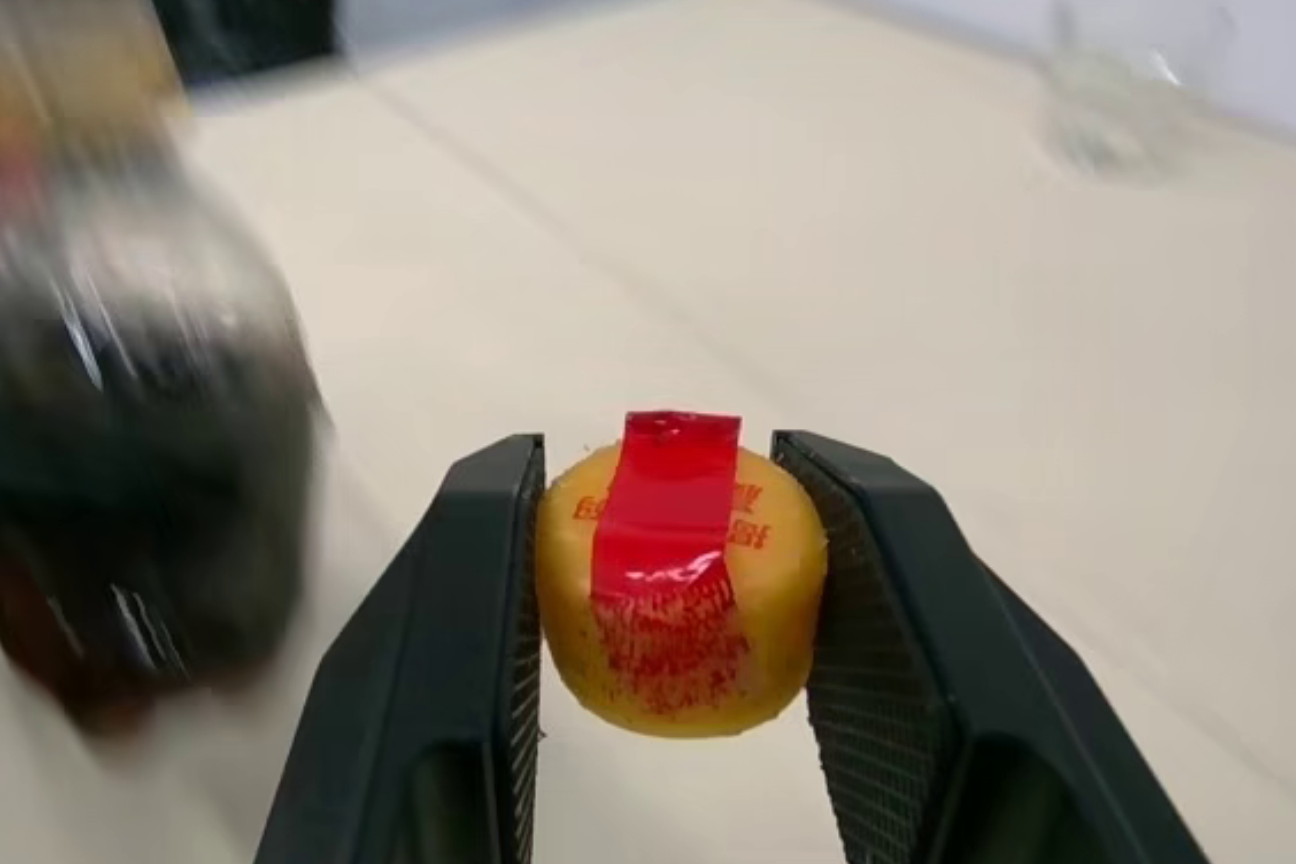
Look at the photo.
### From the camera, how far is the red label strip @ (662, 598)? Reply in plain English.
In camera coordinates, the red label strip @ (662, 598) has a depth of 75 millimetres.

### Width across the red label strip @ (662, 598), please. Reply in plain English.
The red label strip @ (662, 598) is roughly 11 millimetres across.

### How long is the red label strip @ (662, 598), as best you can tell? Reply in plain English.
The actual length of the red label strip @ (662, 598) is close to 30 millimetres.

